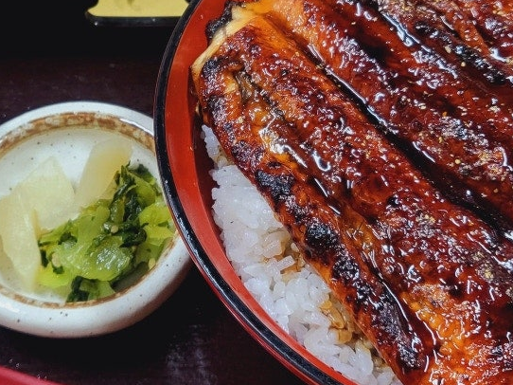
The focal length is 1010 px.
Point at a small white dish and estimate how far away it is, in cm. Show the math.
Location: (3, 176)
Opposite edges: (42, 108), (52, 337)
Size in the image = sqrt((52 - 42)**2 + (337 - 108)**2) = 229 px
True size ~ 7.7 cm
Depth = focal length * true size / size in the image = 1010 * 7.7 / 229 = 34.0 cm
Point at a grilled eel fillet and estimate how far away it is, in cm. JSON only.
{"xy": [490, 159], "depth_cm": 28.9}
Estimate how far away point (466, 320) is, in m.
0.26
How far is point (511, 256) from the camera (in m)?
0.28
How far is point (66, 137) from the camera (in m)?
0.37
